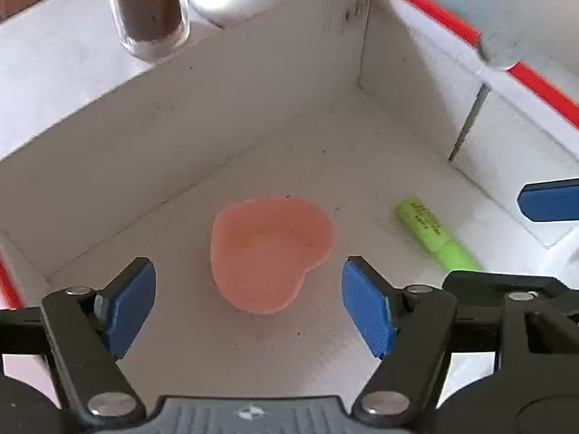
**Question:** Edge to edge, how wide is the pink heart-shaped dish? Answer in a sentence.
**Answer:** The width of the pink heart-shaped dish is 6.6cm.

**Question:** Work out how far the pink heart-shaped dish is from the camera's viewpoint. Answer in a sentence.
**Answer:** In camera coordinates, the pink heart-shaped dish has a depth of 26.1cm.

